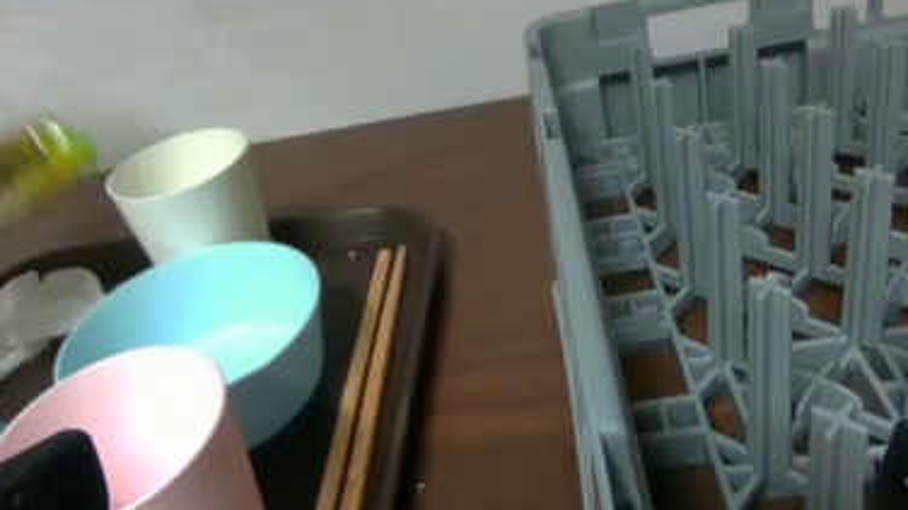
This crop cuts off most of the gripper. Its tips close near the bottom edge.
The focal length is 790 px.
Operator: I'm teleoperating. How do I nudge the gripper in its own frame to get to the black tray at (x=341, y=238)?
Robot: left by 8.4 centimeters; down by 14.2 centimeters; forward by 35.4 centimeters
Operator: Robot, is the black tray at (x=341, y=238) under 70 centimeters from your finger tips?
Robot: yes
